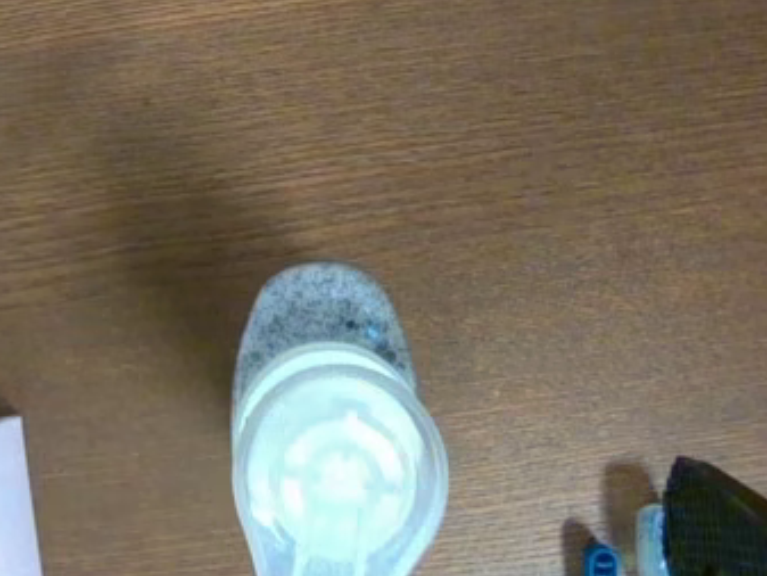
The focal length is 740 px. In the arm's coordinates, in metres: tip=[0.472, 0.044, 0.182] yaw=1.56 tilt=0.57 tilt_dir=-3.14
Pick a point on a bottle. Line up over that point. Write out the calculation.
Bottle: pixel (337, 438)
Going straight down, the gripper lands at: (280, 459)
Error right in the picture: about 0.011 m
Error up in the picture: about 0.004 m
Picture right, in the arm's axes = (cos(yaw), sin(yaw)) = (cos(1.56), sin(1.56)) = (0.011, 1.000)
Picture up, in the arm's axes = (-sin(yaw), cos(yaw)) = (-1.000, 0.011)
Move = error right * picture right + error up * picture up = 0.011 * (0.011, 1.000) + 0.004 * (-1.000, 0.011) = (-0.004, 0.011) m
Target = tip + move = (0.472, 0.044) + (-0.004, 0.011) = (0.468, 0.055) m
Distance to move = sqrt((-0.004)^2 + 0.011^2) = 0.012 m
Already lined up (within 0.02 m)? 0.012 < 0.02, so yes
